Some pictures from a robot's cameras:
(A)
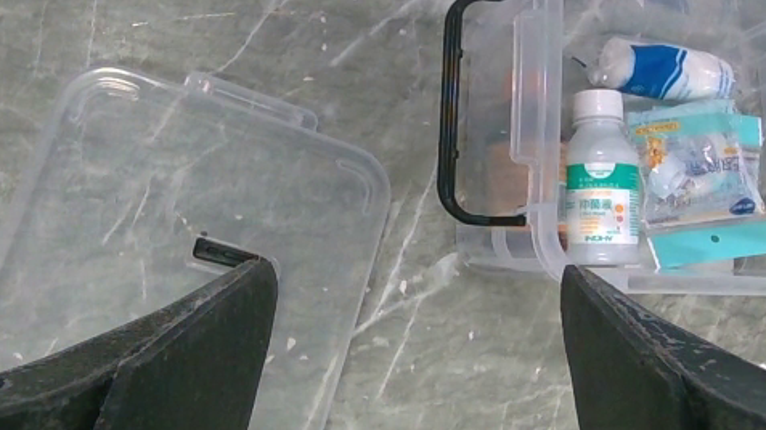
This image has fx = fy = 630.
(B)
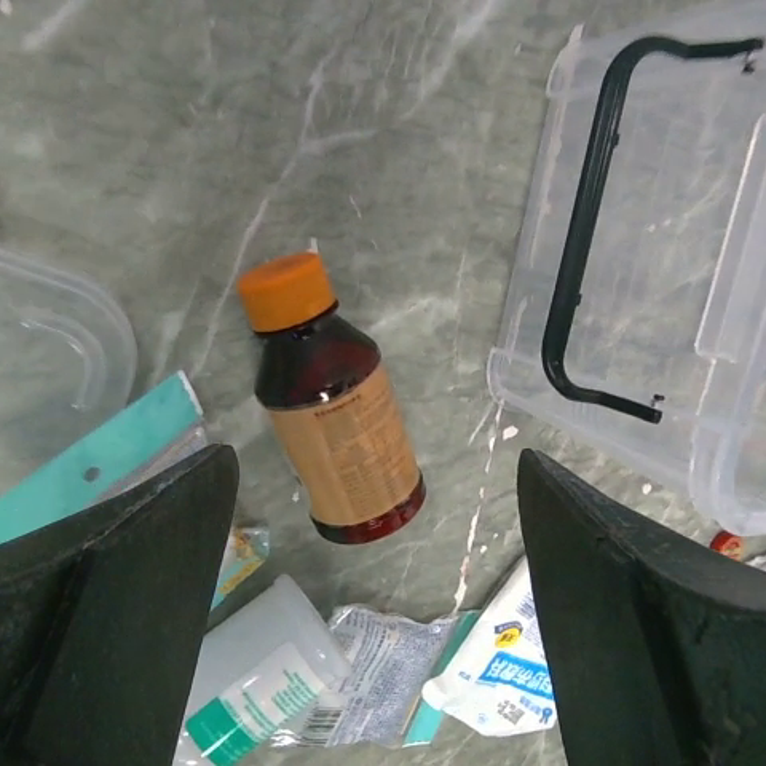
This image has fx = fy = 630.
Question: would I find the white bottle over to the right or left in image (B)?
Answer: left

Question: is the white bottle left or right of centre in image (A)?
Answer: right

